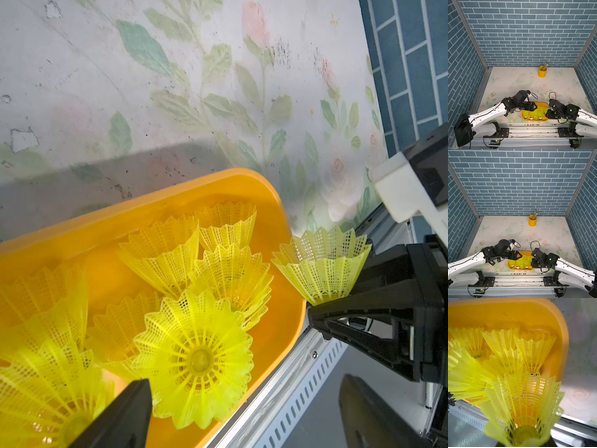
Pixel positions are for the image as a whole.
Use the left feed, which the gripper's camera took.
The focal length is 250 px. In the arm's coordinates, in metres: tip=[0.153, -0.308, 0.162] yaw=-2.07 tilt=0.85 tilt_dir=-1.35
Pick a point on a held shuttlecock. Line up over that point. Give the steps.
Held shuttlecock: at (322, 263)
Where the gripper would land: (153, 326)
Gap right in the picture ≈ 0.103 m
Gap up in the picture ≈ 0.037 m
Picture right, in the arm's axes = (cos(yaw), sin(yaw)) = (cos(-2.07), sin(-2.07)) = (-0.479, -0.878)
Picture up, in the arm's axes = (-sin(yaw), cos(yaw)) = (0.878, -0.479)
Move = gap right × picture right + gap up × picture up = 0.103 × (-0.479, -0.878) + 0.037 × (0.878, -0.479) = (-0.017, -0.108) m
Goal = tip + move = (0.153, -0.308) + (-0.017, -0.108) = (0.136, -0.416) m
Length of the move = √((-0.017)² + (-0.108)²) = 0.109 m
Already lined up (within 0.02 m)? 0.109 ≥ 0.02, so no
